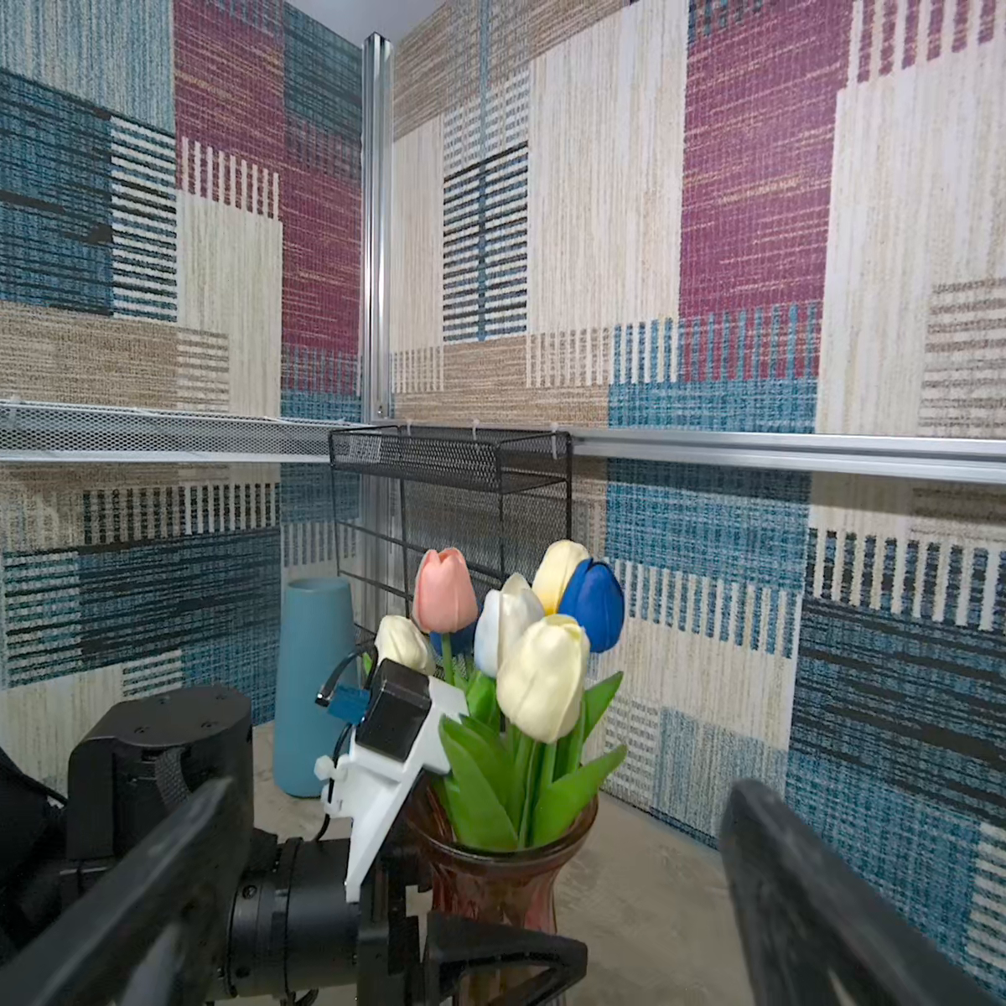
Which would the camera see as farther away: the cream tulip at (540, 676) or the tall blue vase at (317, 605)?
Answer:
Looks like the tall blue vase.
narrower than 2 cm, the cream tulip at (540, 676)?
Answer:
Nope.
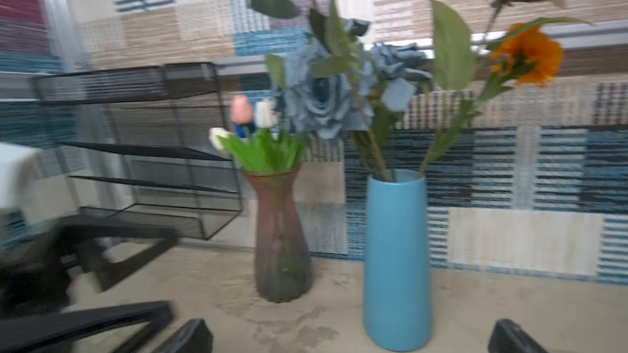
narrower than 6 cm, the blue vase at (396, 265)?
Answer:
Nope.
